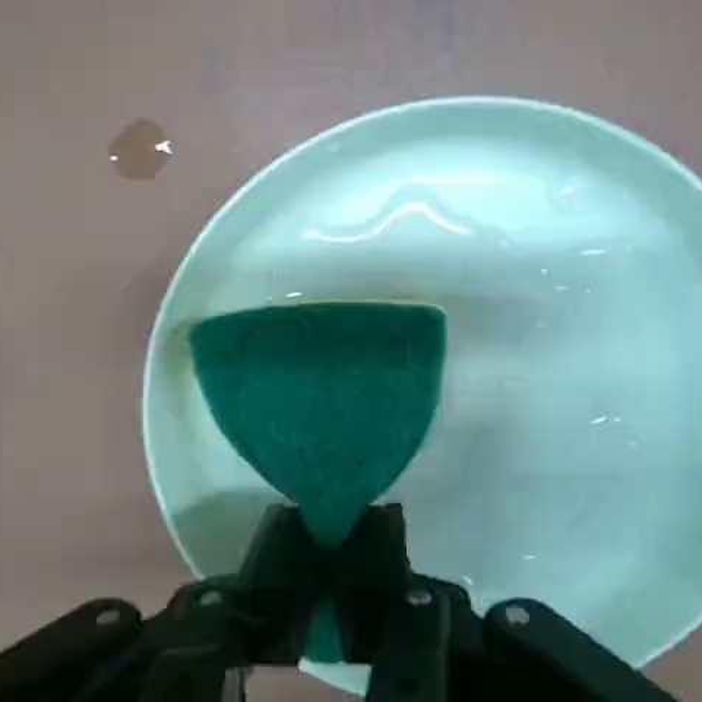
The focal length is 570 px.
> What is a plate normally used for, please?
A plate is normally used for serving or holding food.
> Please compare the IKEA plate located at (600, 364) and the sponge located at (318, 404) and say which is nearer to the camera.
That's the sponge.
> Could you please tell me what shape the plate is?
Round
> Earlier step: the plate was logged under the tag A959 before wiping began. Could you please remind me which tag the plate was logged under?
A959
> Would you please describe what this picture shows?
A black gripper holds a green sponge-like item over a pale, shiny plate on a brownish surface with a small drop of liquid on it.
> Width across the sponge located at (318, 404), please. (Unit: centimeters)
roughly 5.0 centimeters
